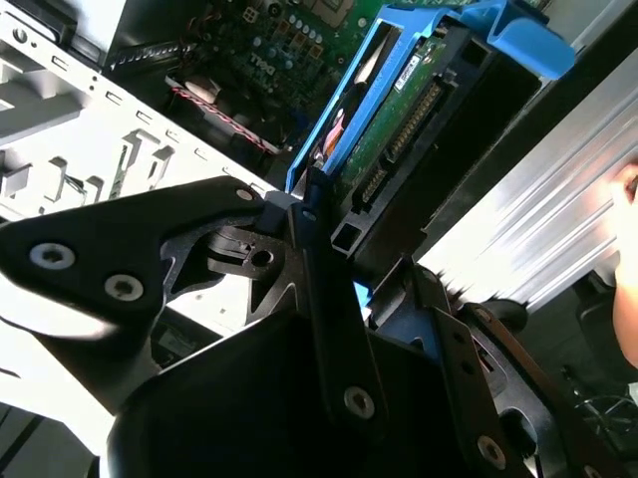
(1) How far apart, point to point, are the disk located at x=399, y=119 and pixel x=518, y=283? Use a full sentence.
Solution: The 3D distance between the disk located at x=399, y=119 and pixel x=518, y=283 comes to 46 cm.
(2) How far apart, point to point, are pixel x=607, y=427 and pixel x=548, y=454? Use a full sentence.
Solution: The 3D distance between pixel x=607, y=427 and pixel x=548, y=454 comes to 200 cm.
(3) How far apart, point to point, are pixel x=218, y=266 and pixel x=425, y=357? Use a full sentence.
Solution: The 3D distance between pixel x=218, y=266 and pixel x=425, y=357 comes to 6 cm.
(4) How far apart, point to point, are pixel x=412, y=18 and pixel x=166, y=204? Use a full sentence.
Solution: The 3D distance between pixel x=412, y=18 and pixel x=166, y=204 comes to 11 cm.
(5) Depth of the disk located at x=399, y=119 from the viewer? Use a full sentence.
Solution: The camera sees the disk located at x=399, y=119 at a depth of 11 cm.
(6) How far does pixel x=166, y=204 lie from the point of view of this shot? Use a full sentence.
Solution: The depth of pixel x=166, y=204 is 9 cm.
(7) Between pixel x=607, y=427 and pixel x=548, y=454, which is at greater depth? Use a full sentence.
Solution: Looking at pixel x=607, y=427 and pixel x=548, y=454, the one further back is pixel x=607, y=427.
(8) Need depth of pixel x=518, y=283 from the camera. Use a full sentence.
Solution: Pixel x=518, y=283 is at a depth of 50 cm.
